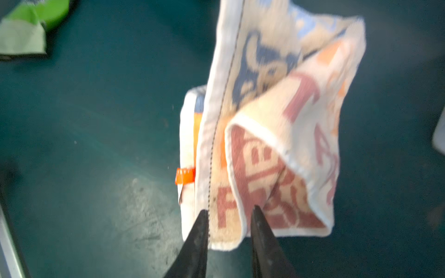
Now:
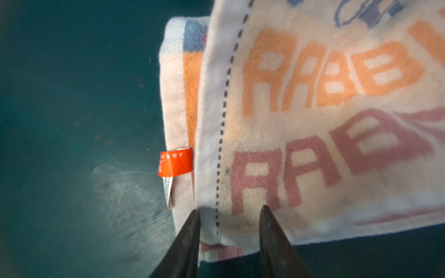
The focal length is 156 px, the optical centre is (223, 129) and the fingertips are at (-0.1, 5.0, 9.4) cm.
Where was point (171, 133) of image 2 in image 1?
[183, 158]
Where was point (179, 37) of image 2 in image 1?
[192, 102]
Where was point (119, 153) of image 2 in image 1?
[149, 169]
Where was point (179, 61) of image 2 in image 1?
[191, 117]
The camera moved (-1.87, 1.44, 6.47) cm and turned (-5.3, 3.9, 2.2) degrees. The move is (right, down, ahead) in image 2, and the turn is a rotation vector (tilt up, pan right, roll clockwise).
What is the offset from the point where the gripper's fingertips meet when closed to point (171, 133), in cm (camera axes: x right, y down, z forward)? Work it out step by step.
Match in image 1: (183, 158)
Lens distortion: small, but non-square pixels can throw off triangulation
Estimated depth ≈ 10.7 cm
Right of the camera = (x - centre x) × depth / focal length = (171 - 223) × 10.7 / 156 = -3.6 cm
Down from the camera = (y - centre y) × depth / focal length = (133 - 129) × 10.7 / 156 = 0.3 cm
Offset = (right, down, depth) - fingertips = (-3.6, 0.3, 10.7) - (-0.1, 5.0, 9.4) = (-3.5, -4.7, 1.3) cm
Between the fingers? no
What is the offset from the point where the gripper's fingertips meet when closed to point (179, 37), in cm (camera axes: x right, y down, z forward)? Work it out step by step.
Match in image 1: (192, 102)
Lens distortion: small
Without the rotation = (192, 102) rotated by (5.3, -3.9, -2.2) degrees = (179, 88)
Shift in y = 88 - 37 = 51 px
Pixels from centre = 88 - 129 = -41 px
Depth = (focal length × move down - pixels from centre × move ahead) / shift = (156 × 1.44 - (-41) × 6.47) / 51 = (224.64 - (-265.27)) / 51 = 489.91 / 51 = 9.6 cm
Right of the camera ≈ -2.7 cm
Down from the camera ≈ -5.3 cm
Offset = (right, down, depth) - fingertips = (-2.7, -5.3, 9.6) - (-0.1, 5.0, 9.4) = (-2.6, -10.3, 0.2) cm
Between the fingers? no
